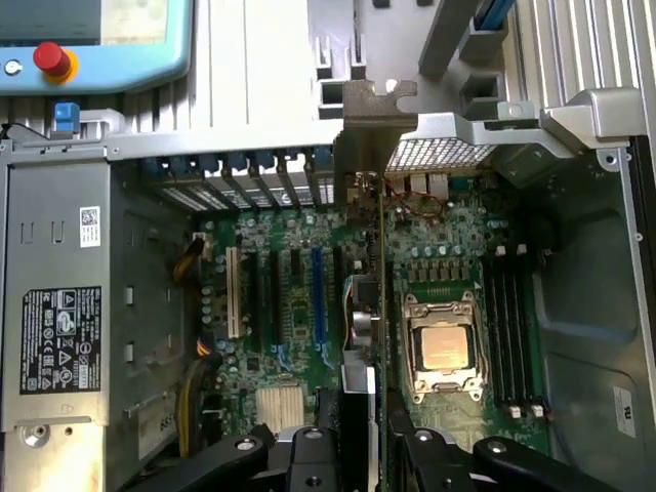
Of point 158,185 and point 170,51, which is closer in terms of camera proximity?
point 158,185

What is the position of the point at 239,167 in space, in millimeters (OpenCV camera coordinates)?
(-63, -60, 289)

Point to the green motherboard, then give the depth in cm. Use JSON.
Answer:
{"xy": [298, 309], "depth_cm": 39.3}

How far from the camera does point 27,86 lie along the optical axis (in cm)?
40.5

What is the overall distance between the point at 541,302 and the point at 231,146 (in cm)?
31.2

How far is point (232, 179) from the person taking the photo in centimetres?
30.3

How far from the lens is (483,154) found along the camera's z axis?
334 millimetres

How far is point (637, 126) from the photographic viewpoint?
248 mm

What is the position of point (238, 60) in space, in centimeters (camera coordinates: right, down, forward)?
(-9.8, -21.0, 44.4)

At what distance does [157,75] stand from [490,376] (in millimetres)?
443

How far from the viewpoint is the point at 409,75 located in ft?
1.412

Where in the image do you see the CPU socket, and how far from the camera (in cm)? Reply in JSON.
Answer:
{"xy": [443, 350], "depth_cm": 37.7}

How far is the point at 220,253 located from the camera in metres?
0.399

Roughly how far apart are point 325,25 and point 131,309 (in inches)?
13.96

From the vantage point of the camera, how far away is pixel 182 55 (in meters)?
0.410

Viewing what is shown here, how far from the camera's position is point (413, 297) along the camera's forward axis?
389mm

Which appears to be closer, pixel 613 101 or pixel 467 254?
pixel 613 101

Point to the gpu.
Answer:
[381,267]

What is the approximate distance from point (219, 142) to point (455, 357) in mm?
279

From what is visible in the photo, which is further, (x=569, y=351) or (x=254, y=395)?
(x=254, y=395)
